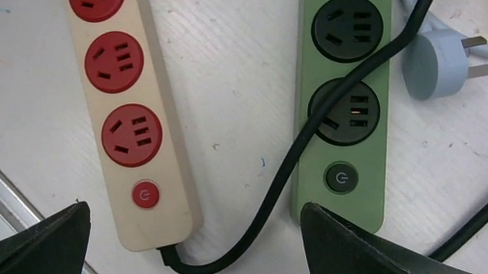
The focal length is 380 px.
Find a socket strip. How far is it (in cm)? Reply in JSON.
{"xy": [142, 150], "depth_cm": 21.4}
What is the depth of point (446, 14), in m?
0.22
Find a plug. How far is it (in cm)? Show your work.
Pixel: (436, 67)
Edge pixels: (439, 30), (451, 95)
Size in the image = √((451 - 439)² + (95 - 30)²) = 66 px
Actual size ≈ 3.4 cm
Distance = focal length · actual size / size in the image = 380 · 3.4 / 66 = 19.6 cm
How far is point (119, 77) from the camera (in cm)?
21.8
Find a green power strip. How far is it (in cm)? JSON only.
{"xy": [346, 15], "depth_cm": 20.1}
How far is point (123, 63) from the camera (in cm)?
21.8
